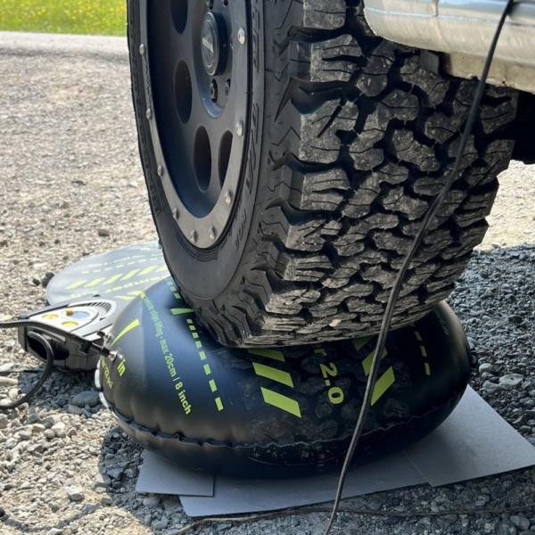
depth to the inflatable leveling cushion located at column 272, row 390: 1.72 m.
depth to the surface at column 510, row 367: 2.05 m.
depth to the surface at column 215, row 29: 1.68 m.
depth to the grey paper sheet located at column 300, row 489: 1.75 m.
